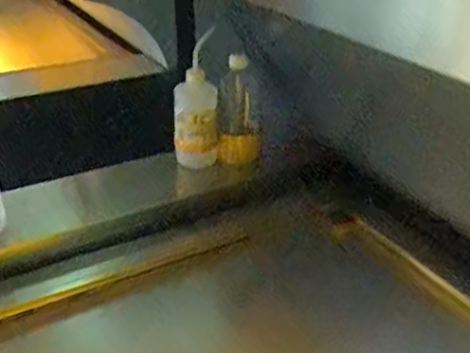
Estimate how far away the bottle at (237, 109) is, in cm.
103.5
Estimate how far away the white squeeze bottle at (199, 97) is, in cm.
104.4
